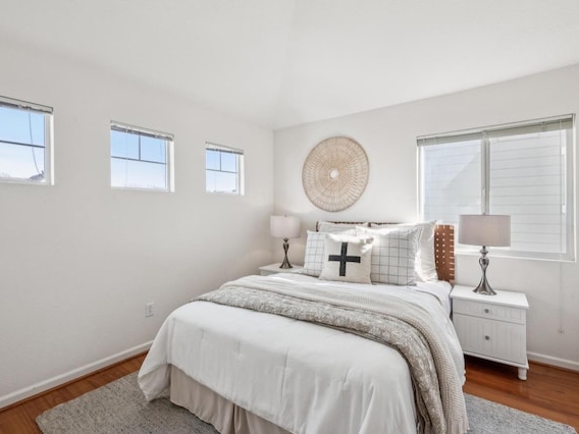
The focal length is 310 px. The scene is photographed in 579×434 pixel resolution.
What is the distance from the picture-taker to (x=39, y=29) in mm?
2026

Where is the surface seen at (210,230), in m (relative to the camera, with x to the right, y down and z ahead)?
(-0.85, 0.15, 3.33)

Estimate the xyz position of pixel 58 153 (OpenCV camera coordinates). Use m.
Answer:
(-1.68, -0.46, 2.25)

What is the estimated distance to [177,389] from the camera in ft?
6.34

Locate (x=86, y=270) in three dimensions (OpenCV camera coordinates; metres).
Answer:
(-1.57, 0.41, 2.39)

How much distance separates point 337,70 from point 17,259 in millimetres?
2942

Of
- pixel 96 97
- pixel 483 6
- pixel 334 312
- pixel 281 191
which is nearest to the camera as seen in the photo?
pixel 334 312

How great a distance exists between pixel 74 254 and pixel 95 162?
0.72 m

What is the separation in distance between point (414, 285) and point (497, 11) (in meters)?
2.00

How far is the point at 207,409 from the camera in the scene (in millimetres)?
1784

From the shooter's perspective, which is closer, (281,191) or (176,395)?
(176,395)

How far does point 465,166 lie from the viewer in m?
2.84

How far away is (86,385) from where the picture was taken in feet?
7.37

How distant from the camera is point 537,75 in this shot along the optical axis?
2461mm

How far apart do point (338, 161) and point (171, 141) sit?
1.79 m

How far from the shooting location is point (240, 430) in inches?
63.4

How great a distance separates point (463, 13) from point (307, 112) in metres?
1.79

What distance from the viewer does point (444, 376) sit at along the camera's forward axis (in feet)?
4.76

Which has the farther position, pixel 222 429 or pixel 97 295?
pixel 97 295

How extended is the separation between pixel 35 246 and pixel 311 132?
9.41 ft

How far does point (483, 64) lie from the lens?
2.46m

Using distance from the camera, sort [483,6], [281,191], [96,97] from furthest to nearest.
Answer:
[281,191] → [96,97] → [483,6]
